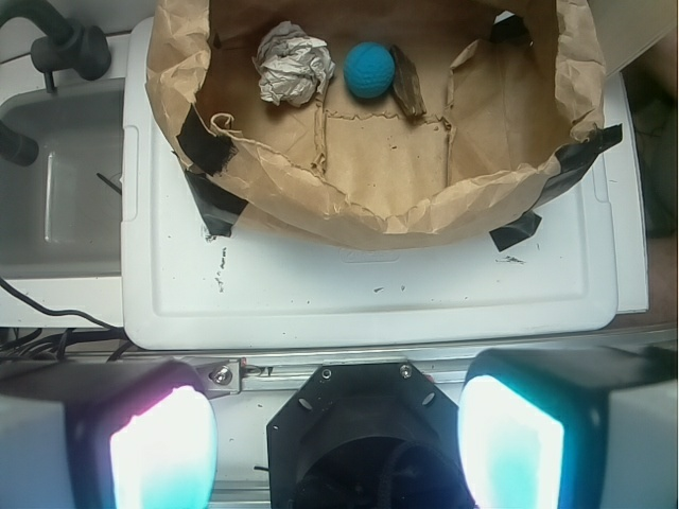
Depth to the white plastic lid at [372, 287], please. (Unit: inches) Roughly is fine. roughly 11in
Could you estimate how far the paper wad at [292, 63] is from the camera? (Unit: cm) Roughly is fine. roughly 26cm
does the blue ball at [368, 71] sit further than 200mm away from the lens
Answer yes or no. yes
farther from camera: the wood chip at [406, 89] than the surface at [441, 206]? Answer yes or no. yes
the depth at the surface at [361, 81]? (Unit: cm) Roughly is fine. roughly 27cm
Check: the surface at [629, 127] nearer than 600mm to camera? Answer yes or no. yes
